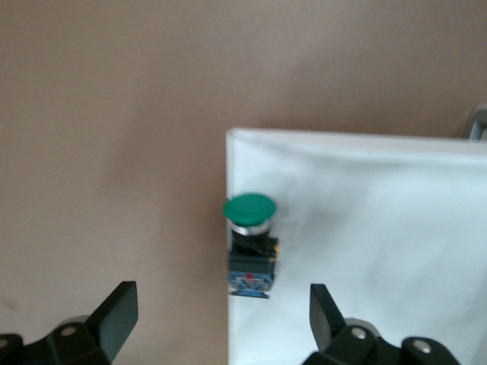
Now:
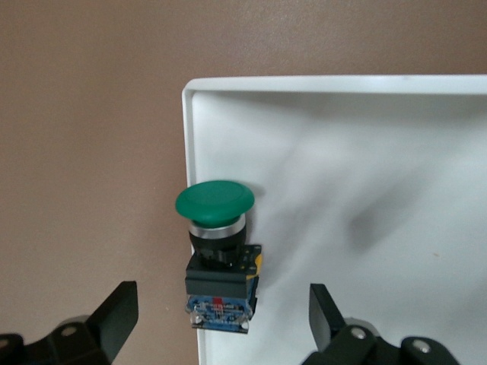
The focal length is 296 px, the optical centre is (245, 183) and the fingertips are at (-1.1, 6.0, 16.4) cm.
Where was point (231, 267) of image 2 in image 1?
[259, 253]
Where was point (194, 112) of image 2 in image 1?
[235, 148]
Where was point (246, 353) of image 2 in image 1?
[266, 313]
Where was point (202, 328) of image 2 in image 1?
[237, 294]
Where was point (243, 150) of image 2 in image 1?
[268, 173]
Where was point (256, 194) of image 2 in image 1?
[276, 203]
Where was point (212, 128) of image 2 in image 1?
[247, 159]
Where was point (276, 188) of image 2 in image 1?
[288, 198]
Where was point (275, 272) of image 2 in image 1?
[287, 256]
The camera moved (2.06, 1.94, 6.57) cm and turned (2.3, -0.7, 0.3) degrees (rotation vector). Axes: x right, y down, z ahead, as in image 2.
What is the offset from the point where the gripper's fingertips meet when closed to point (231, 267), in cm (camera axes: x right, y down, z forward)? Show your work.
In image 1: (259, 253)
Lens distortion: small
With the camera's turn undone = (259, 253) rotated by (-2.3, 0.7, -0.3) degrees = (263, 266)
Shift in x = 263 - 231 = 32 px
Pixels from centre = 263 - 245 = 18 px
Depth = (focal length · move right - pixels from centre · move ahead) / shift = (296 · 2.06 - 18 · 6.57) / 32 = (609.76 - 118.26) / 32 = 491.5 / 32 = 15.4 cm
Right of the camera = (x - centre x) · depth / focal length = (231 - 245) · 15.4 / 296 = -0.7 cm
Down from the camera = (y - centre y) · depth / focal length = (267 - 183) · 15.4 / 296 = 4.4 cm
From the fingertips = (right, down, depth) - fingertips = (-0.7, 4.4, 15.4) - (-1.1, 6.0, 16.4) = (0.4, -1.6, -1.0) cm
If I closed now, would that point be between the fingertips? maybe
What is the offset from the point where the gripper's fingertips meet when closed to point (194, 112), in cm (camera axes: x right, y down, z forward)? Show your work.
In image 1: (235, 148)
Lens distortion: small
With the camera's turn undone = (235, 148) rotated by (-2.3, 0.7, -0.3) degrees = (239, 160)
Shift in y = 160 - 112 = 48 px
Pixels from centre = 160 - 183 = -23 px
Depth = (focal length · move down - pixels from centre · move ahead) / shift = (296 · 1.94 - (-23) · 6.57) / 48 = (574.24 - (-151.11)) / 48 = 725.35 / 48 = 15.1 cm
Right of the camera = (x - centre x) · depth / focal length = (194 - 245) · 15.1 / 296 = -2.6 cm
Down from the camera = (y - centre y) · depth / focal length = (112 - 183) · 15.1 / 296 = -3.6 cm
From the fingertips = (right, down, depth) - fingertips = (-2.6, -3.6, 15.1) - (-1.1, 6.0, 16.4) = (-1.5, -9.6, -1.3) cm
If I closed now, would that point be between the fingertips? no
